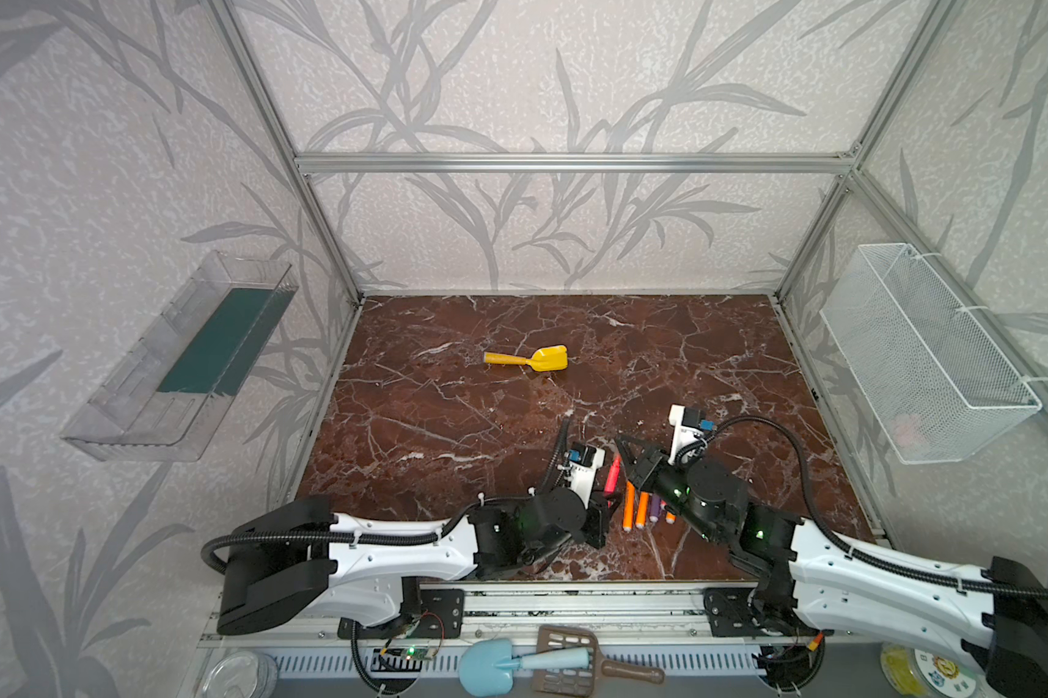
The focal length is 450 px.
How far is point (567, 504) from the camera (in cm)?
57.9
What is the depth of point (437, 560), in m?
0.519
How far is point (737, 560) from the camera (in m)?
0.572
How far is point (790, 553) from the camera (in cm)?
54.7
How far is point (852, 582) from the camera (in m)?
0.519
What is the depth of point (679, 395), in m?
1.039
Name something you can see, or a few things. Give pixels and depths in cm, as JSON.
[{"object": "yellow toy shovel", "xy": [549, 358], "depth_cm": 109.9}, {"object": "aluminium front rail", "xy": [737, 612], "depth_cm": 74.2}]
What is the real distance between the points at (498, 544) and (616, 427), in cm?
46.3
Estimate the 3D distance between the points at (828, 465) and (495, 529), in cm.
73.3
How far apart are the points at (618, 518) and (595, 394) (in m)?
0.280
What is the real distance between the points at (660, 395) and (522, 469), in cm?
36.1
